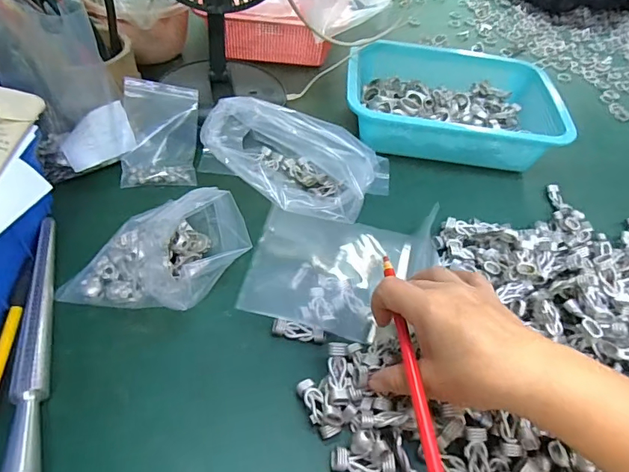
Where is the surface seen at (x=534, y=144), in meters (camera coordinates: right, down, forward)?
(0.263, -0.109, 0.530)

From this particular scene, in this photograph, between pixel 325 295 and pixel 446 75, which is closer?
pixel 325 295

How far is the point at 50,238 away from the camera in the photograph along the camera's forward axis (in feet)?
1.354

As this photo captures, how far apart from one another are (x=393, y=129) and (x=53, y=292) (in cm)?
39.2

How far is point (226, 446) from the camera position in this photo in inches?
12.84

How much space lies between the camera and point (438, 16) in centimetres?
87.4

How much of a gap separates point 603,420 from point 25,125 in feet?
1.442

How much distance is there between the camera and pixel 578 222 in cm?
50.1

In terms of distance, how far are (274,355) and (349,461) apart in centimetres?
10.1

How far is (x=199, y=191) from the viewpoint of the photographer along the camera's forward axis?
1.158 ft

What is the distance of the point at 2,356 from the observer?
341 mm

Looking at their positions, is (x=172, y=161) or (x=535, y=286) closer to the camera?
(x=535, y=286)

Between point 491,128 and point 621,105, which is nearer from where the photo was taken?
point 491,128

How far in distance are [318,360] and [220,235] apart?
13.8 cm

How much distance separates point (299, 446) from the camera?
327 millimetres

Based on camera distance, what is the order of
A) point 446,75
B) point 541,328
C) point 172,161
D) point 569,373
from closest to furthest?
point 569,373, point 541,328, point 172,161, point 446,75

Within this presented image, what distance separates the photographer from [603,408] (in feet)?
0.762

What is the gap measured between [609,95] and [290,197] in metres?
0.611

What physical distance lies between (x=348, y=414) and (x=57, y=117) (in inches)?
15.09

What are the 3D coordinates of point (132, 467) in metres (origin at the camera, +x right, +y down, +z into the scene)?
(-0.127, 0.161, 0.310)

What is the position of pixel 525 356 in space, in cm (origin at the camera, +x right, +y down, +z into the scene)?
(12.3, 7.0, 25.8)

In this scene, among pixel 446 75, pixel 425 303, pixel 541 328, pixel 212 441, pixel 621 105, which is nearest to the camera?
pixel 425 303

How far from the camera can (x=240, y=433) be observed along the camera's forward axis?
333mm
